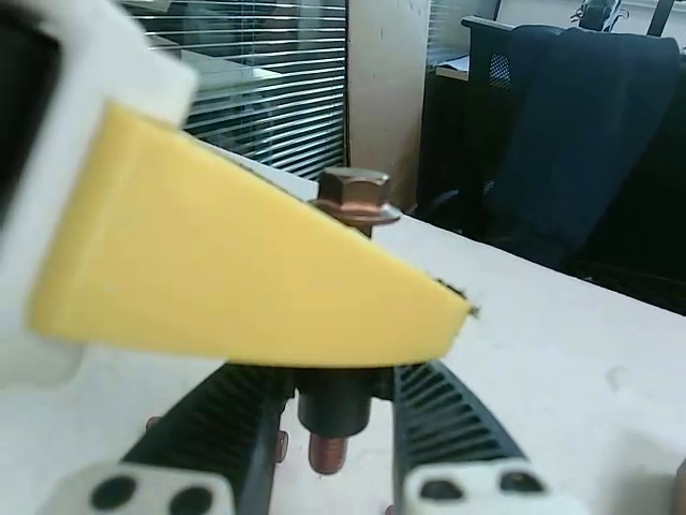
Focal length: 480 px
How far does the camera sit from the surface at [489, 371]? About 338 mm
How far apart, point to point, are the black sleeve near [338, 402] and the surface at [565, 214]? About 416 mm
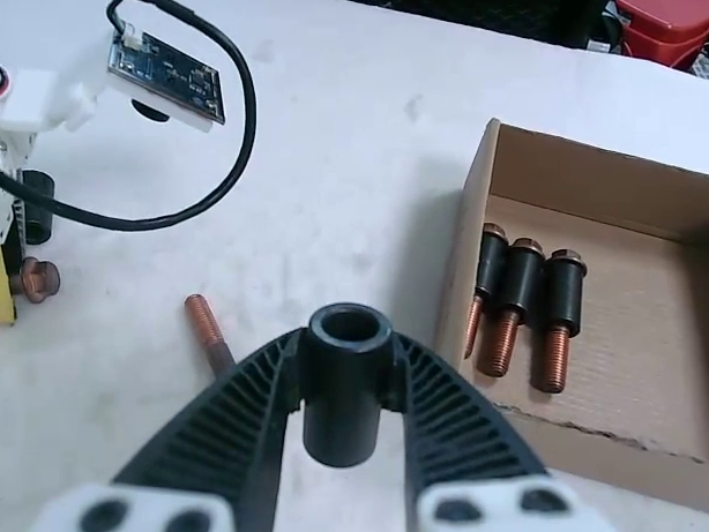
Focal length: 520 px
How far does the camera sit from the upright sleeve near [345, 391]? About 120 mm
How far apart, point to point, are the surface at [96, 119] and the red container near [666, 22]? About 1164 mm
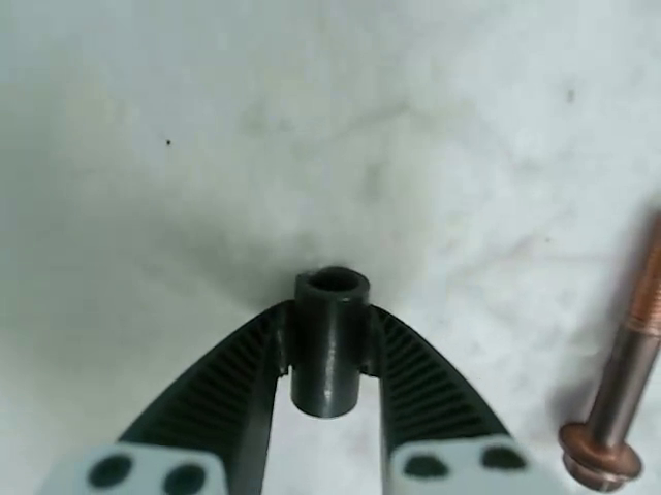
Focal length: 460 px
How far does the camera sit from the surface at [233, 410]? About 91 mm
How far apart, point to point, are the black sleeve near [331, 350] and the table near [156, 124]? About 67 mm
